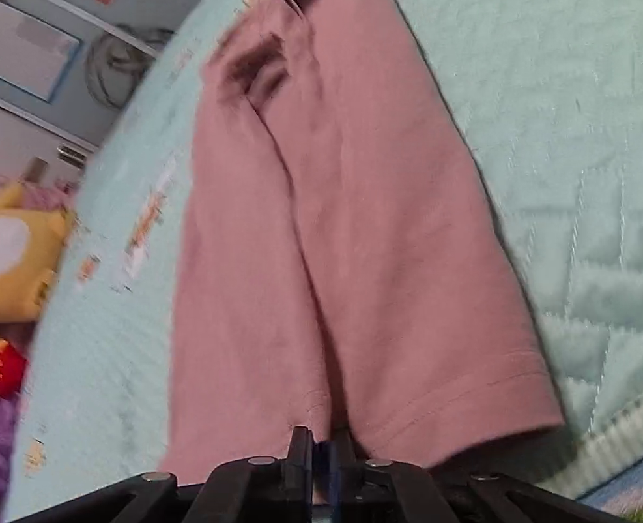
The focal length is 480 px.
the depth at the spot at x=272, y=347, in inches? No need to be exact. 8 inches
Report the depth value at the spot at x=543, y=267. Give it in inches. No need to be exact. 5 inches
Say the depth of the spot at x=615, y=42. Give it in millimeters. 147 millimeters
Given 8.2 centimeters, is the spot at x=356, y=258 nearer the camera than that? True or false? False
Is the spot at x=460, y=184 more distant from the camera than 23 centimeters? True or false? False
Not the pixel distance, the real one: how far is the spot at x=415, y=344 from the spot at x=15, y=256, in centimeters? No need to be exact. 144 centimeters
